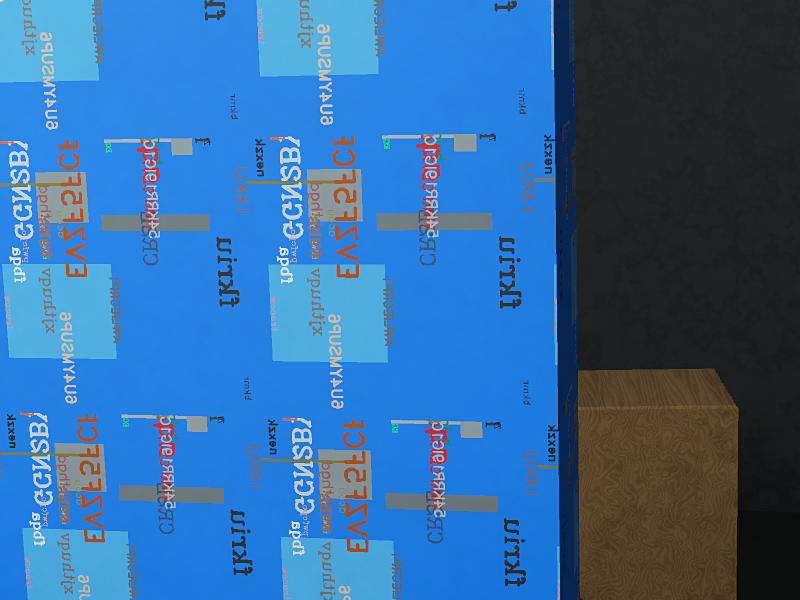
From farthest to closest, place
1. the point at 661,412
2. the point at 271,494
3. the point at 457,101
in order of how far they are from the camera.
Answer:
the point at 661,412 → the point at 271,494 → the point at 457,101

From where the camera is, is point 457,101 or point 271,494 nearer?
point 457,101

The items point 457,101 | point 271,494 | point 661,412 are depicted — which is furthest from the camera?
point 661,412

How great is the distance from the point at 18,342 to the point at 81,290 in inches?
0.76

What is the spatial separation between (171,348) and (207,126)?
4.8cm

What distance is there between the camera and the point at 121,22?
32.2cm

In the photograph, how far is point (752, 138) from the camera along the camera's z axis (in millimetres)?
3315

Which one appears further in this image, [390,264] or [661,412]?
[661,412]

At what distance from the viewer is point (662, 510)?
244.0 cm

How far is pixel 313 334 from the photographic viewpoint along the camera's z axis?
326 millimetres

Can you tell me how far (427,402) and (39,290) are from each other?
88 millimetres

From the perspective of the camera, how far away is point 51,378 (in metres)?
0.339

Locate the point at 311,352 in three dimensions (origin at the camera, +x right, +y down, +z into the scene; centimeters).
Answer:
(-1.9, 1.1, 32.7)

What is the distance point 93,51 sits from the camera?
0.324 meters

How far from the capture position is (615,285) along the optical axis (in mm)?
3440

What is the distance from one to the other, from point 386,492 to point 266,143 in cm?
7.8

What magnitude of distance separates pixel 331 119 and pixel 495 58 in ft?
0.117

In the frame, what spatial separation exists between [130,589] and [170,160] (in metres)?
0.096

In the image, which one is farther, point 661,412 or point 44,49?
point 661,412

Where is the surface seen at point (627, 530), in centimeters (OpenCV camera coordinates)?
(35.9, 36.3, 245.0)

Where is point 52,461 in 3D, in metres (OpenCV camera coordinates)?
(-0.077, 0.036, 0.343)

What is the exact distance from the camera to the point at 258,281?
1.071 feet

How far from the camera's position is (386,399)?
0.326 m
